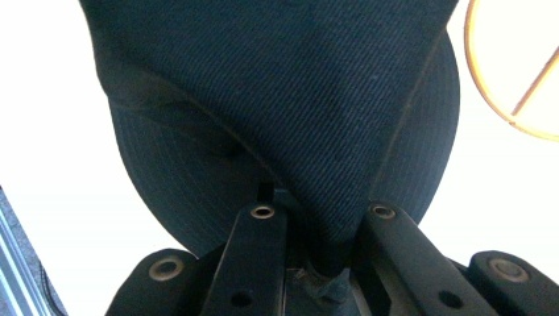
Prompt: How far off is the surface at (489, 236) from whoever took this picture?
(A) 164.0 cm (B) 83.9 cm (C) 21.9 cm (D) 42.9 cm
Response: C

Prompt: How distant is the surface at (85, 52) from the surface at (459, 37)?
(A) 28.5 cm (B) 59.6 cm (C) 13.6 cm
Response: A

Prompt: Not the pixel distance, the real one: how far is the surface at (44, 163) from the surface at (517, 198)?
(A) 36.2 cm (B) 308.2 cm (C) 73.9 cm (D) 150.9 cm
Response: A

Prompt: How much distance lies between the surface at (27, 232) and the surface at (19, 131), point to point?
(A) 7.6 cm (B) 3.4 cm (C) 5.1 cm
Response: A

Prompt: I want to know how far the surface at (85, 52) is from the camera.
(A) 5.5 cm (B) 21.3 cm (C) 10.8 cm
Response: B

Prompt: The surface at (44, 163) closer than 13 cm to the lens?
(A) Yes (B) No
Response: B

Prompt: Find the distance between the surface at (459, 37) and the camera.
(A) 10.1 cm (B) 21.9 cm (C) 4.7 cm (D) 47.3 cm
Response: B

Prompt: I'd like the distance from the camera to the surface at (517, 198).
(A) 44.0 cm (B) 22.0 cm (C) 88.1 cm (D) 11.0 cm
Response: B

